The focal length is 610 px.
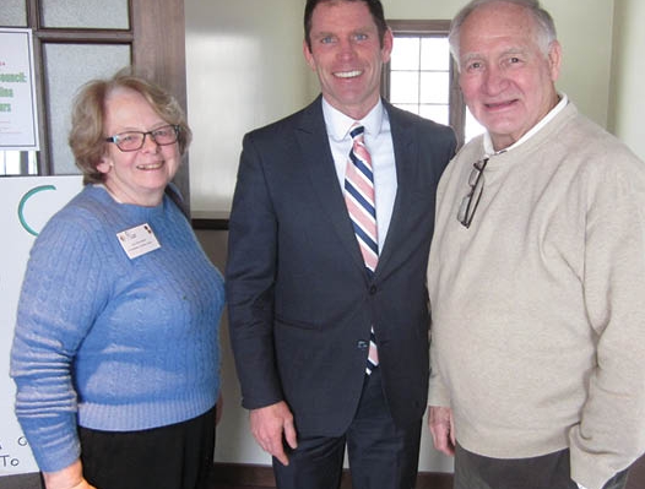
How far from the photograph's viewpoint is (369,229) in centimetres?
146

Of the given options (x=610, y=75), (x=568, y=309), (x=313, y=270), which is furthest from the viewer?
(x=610, y=75)

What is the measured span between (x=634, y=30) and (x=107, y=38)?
19.5ft

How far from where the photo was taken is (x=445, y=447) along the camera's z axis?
59.4 inches

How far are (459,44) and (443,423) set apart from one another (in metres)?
0.88

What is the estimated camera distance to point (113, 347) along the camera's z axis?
1259mm

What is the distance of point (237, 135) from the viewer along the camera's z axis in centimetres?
379

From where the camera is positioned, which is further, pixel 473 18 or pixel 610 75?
pixel 610 75

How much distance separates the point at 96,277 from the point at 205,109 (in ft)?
6.53

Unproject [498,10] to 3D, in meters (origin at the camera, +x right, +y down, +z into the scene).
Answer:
(0.35, -0.47, 1.23)

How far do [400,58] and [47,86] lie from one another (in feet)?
20.3

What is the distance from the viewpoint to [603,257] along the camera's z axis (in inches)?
41.3

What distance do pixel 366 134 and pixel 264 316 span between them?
1.71ft

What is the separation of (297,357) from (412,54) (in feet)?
21.2

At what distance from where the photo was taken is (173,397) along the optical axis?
1.33m

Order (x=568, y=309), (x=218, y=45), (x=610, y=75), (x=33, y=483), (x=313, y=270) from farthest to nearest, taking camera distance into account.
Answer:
(x=610, y=75)
(x=218, y=45)
(x=33, y=483)
(x=313, y=270)
(x=568, y=309)

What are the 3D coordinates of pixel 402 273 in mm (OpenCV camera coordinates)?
(192, 70, 1462)

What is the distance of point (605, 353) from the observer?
1.08 meters

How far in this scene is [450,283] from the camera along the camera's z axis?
1274 millimetres

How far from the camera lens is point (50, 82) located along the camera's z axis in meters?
1.65

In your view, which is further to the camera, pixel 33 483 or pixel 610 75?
pixel 610 75

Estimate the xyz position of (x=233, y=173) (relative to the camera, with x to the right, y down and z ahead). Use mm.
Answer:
(-546, -436, 3715)

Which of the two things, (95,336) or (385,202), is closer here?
(95,336)
